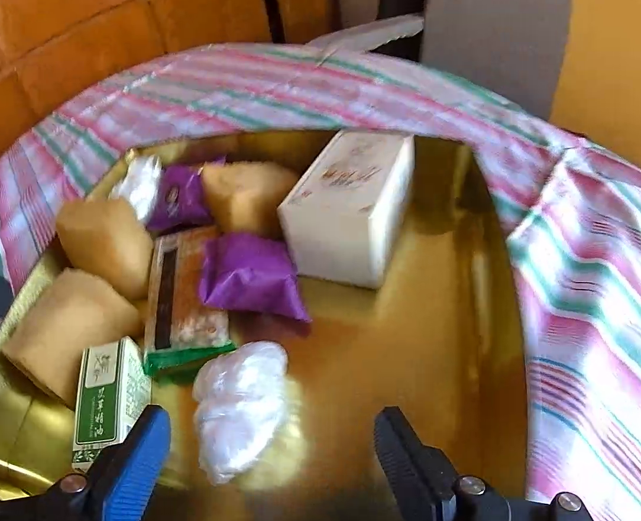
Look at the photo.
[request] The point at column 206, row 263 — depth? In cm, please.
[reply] 19.0 cm.
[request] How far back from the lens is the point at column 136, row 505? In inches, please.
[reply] 2.7 in.
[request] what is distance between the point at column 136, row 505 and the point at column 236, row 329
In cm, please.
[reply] 13.8 cm.
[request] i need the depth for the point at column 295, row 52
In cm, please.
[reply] 52.3 cm.
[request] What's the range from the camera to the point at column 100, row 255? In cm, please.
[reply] 19.7 cm.
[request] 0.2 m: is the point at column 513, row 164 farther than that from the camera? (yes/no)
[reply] Yes.
